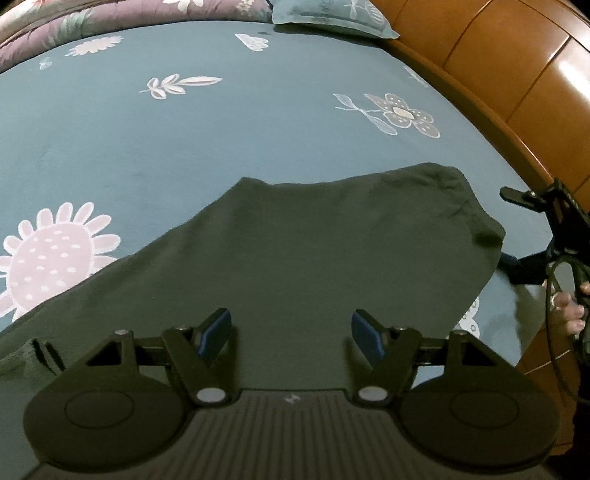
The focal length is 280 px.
The depth of the pillow at column 331, row 18 exceeds that of point column 483, row 203 by 22cm.
Point column 299, row 156 and the pillow at column 331, row 18 are 66cm apart.
The distance separating point column 256, row 252 and point column 352, row 54 is roughly 68cm.
The blue flowered bed at column 184, row 140 sits deeper in the scene than point column 256, row 252, by 6cm.
